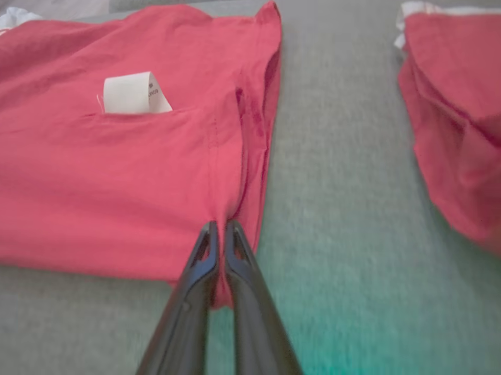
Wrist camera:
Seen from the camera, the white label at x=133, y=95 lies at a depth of 13.9 cm.
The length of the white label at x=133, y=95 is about 3.2 cm.
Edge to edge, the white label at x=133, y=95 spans 2.0 cm.
